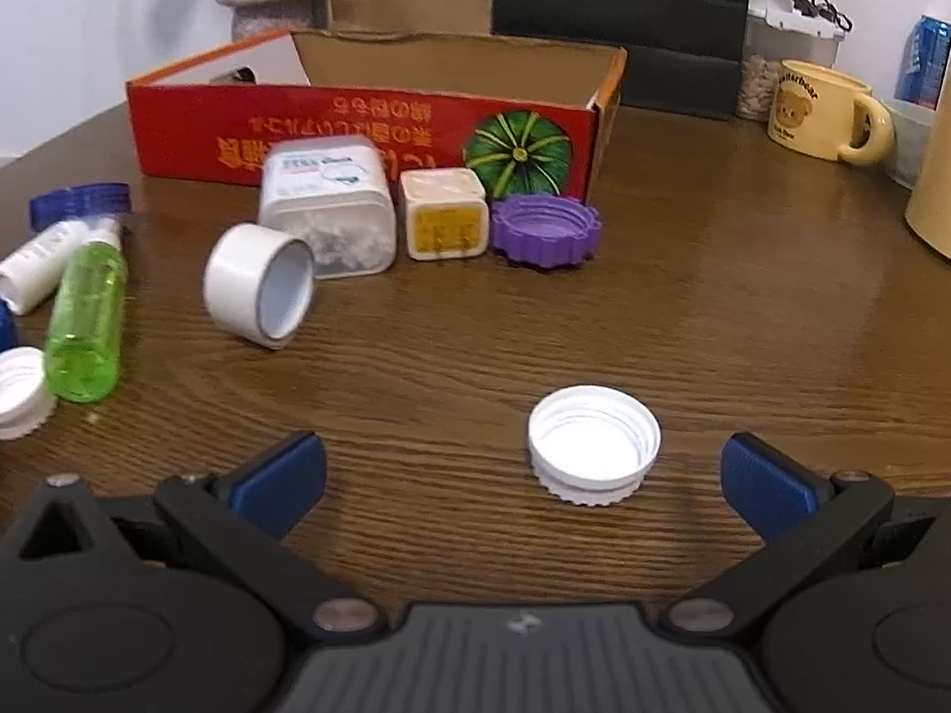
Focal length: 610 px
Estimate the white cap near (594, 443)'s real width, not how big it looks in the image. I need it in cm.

About 4.0 cm.

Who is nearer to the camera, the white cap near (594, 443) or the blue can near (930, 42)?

That would be the white cap.

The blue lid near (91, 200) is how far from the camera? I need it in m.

It's 0.266 m away.

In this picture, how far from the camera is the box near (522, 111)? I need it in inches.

It's about 11.9 in away.

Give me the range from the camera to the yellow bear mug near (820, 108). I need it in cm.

Estimated at 49.0 cm.

